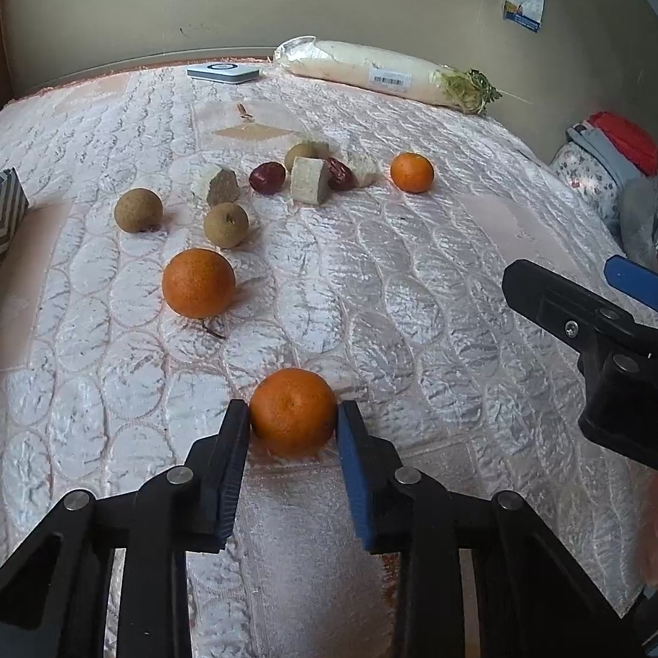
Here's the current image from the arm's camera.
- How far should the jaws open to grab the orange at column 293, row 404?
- 30 mm
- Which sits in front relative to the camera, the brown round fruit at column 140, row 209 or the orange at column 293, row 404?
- the orange
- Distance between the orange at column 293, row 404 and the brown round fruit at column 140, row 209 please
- 137 mm
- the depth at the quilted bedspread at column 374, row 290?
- 177 mm
